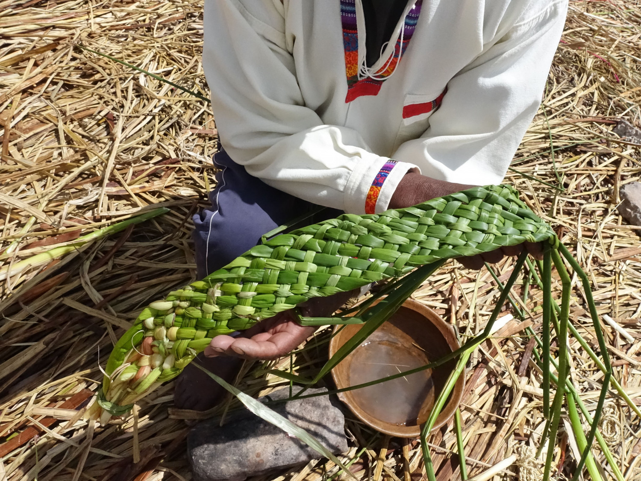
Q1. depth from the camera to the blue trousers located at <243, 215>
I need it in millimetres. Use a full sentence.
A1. The distance from the camera to the blue trousers located at <243, 215> is 970 mm.

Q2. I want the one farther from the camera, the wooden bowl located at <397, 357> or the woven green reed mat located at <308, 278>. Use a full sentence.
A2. Of the wooden bowl located at <397, 357> and the woven green reed mat located at <308, 278>, the more distant from the viewpoint is the wooden bowl.

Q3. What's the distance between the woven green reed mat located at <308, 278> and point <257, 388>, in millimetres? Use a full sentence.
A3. Measured point to point, the woven green reed mat located at <308, 278> and point <257, 388> are 428 mm apart.

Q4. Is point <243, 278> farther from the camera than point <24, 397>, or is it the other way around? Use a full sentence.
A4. Ranking point <243, 278> and point <24, 397> by depth, the farther comes out as point <24, 397>.

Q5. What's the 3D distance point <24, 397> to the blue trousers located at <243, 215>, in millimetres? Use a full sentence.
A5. Measured in 3D, the distance from point <24, 397> to the blue trousers located at <243, 215> is 480 mm.

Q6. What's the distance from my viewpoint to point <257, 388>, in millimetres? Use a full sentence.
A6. Looking through the camera, point <257, 388> is about 1106 mm away.

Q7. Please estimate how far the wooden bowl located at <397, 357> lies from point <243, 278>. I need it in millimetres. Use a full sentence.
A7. The distance of the wooden bowl located at <397, 357> from point <243, 278> is about 495 mm.

